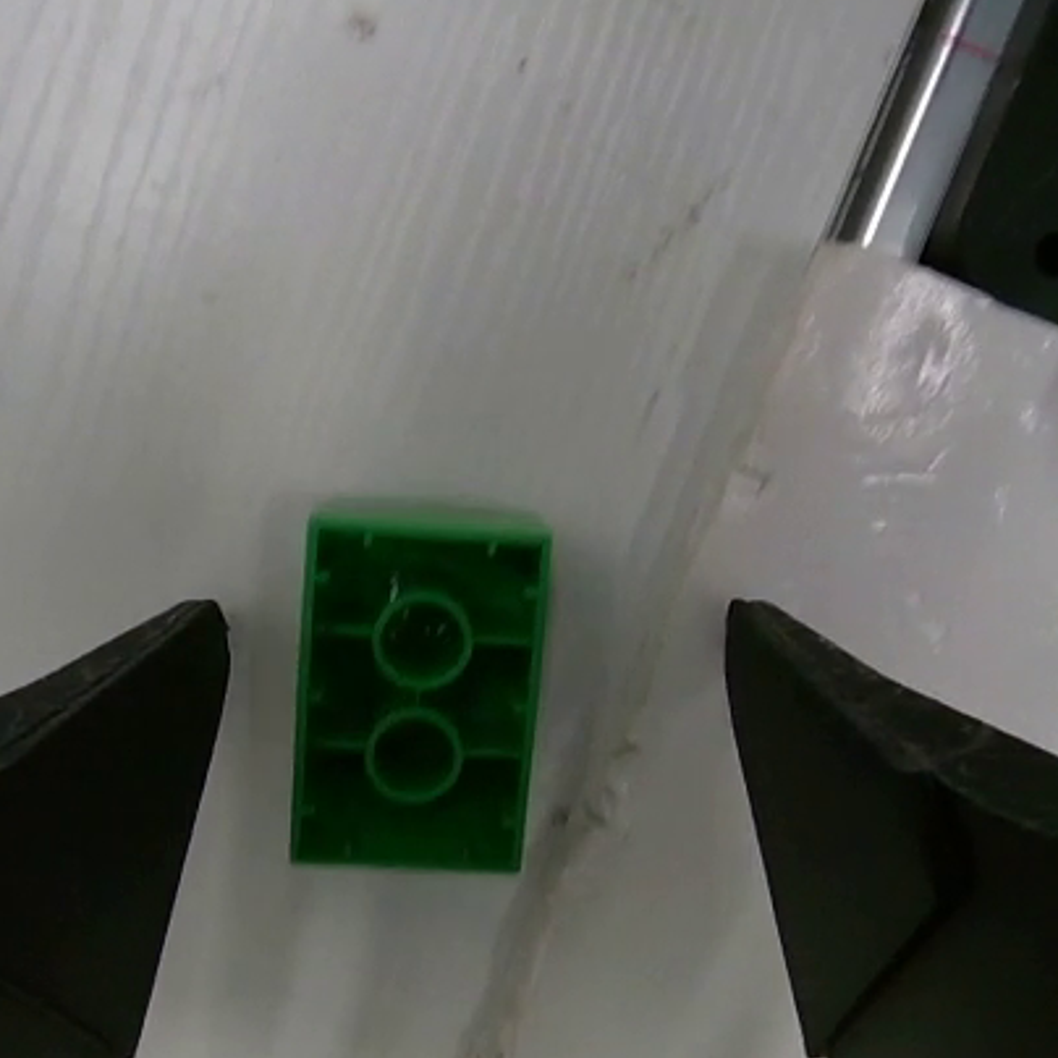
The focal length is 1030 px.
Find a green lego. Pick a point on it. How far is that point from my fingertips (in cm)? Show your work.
Where the fingertips would meet: pixel (467, 624), depth ≈ 14.9 cm
Green lego: pixel (422, 601), depth ≈ 13.5 cm
Ahead = object depth - fingertip depth = 13.5 - 14.9 = -1.4 cm
Right of the fingertips ≈ -0.5 cm
Down from the fingertips ≈ -0.5 cm
Straight-line distance = sqrt(ahead^2 + right^2 + down^2) = sqrt((-1.4)^2 + (-0.5)^2 + (-0.5)^2) = 1.6 cm
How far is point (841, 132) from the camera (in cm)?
15.0
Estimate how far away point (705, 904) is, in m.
0.16
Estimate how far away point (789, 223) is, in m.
0.15
